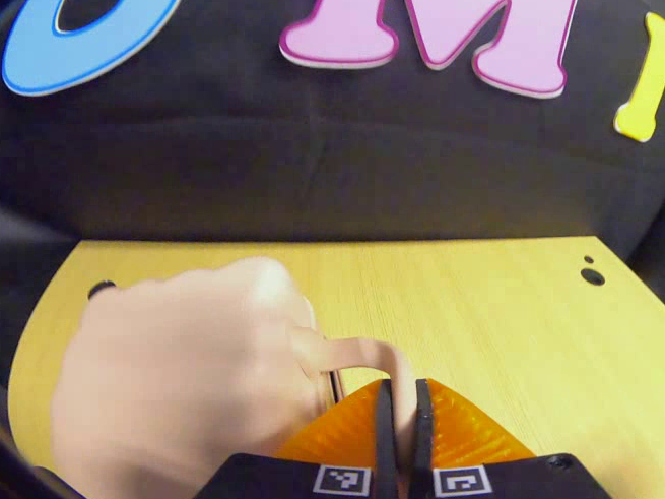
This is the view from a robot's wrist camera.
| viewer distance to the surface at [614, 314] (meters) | 0.388 |
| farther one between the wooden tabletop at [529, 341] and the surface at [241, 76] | wooden tabletop at [529, 341] |
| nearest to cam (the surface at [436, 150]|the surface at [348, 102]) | surface at [348, 102] |
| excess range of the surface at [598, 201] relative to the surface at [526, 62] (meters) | 0.184 |
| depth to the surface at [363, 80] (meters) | 0.277 |
